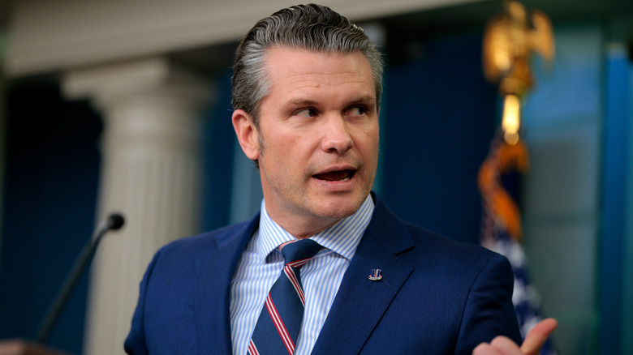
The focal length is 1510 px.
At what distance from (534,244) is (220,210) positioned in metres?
3.17

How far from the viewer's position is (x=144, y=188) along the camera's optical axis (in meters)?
10.4

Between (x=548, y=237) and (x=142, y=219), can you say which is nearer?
(x=548, y=237)

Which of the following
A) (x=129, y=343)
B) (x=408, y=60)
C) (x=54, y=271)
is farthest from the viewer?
(x=54, y=271)

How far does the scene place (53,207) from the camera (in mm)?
13141

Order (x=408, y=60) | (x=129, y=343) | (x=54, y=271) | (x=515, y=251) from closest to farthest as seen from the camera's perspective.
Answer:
1. (x=129, y=343)
2. (x=515, y=251)
3. (x=408, y=60)
4. (x=54, y=271)

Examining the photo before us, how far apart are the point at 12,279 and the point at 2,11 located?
2.47 m

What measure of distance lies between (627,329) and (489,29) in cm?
187

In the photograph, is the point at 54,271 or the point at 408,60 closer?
the point at 408,60

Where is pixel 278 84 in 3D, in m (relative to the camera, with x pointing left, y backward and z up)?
(0.09, -3.53, 0.22)

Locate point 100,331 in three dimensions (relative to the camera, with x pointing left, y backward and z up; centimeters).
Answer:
(145, -1012, -103)

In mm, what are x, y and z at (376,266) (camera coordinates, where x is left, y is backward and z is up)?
(-135, -3381, -199)

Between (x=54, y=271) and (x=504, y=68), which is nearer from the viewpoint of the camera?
(x=504, y=68)

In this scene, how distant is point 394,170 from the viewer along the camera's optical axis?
32.3 ft

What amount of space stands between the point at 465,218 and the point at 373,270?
599 centimetres

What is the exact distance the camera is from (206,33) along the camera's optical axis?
1015cm

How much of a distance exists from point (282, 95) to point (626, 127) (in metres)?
5.21

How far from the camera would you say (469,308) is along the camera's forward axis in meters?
3.14

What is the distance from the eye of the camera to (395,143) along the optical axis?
9.89 m

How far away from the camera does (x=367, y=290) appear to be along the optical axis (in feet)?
10.8

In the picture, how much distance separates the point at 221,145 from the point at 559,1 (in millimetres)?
3607

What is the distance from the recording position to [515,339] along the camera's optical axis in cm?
321

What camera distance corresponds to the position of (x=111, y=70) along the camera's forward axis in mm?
11008
